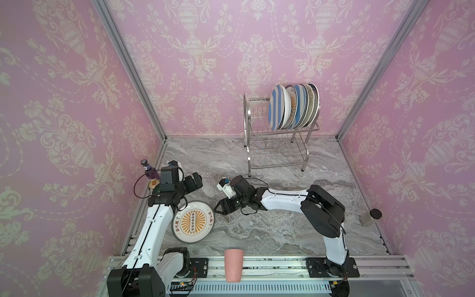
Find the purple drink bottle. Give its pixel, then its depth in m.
(151, 172), 0.895 m
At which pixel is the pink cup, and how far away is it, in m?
(233, 257), 0.727 m
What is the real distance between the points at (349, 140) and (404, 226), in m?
0.559
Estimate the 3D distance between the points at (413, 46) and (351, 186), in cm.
66.8
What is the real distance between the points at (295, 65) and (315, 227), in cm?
74.7
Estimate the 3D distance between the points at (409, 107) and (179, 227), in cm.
112.7
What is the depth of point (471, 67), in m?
0.557
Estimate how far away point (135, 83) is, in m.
0.940
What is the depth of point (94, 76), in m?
0.697
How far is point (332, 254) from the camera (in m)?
0.622
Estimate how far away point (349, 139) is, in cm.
117.4
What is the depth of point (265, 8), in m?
0.728
